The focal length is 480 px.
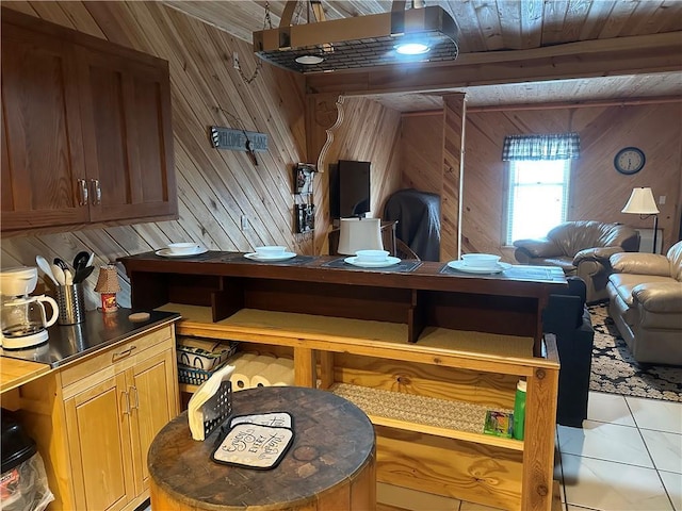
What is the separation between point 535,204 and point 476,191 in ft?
3.08

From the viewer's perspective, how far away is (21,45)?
1737mm

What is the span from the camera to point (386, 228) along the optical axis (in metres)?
6.05

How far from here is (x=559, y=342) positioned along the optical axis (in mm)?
3002

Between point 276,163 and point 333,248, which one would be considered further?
point 333,248

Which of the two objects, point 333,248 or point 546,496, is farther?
point 333,248

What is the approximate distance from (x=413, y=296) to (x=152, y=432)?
1.38 meters

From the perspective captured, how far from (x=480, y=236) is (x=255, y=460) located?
285 inches

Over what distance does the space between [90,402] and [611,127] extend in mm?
7565

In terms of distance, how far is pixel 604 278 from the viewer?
5773 millimetres

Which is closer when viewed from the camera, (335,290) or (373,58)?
(373,58)

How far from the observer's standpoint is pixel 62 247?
2.32 meters

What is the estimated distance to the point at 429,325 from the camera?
7.68ft

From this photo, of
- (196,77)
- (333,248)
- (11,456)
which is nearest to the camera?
(11,456)

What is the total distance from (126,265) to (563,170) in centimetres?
686

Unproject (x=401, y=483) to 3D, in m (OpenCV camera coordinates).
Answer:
(0.31, 1.19, 2.50)

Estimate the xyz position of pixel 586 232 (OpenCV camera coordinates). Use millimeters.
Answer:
(3404, -317, 6641)

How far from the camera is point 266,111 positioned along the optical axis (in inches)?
155

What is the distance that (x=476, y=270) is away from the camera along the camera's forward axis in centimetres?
205

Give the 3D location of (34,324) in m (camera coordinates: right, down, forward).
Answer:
(-1.26, 0.28, 1.96)

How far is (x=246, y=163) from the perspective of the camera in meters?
3.70

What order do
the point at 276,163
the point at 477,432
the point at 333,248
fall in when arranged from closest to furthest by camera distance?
the point at 477,432 < the point at 276,163 < the point at 333,248

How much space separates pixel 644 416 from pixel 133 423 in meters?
3.11
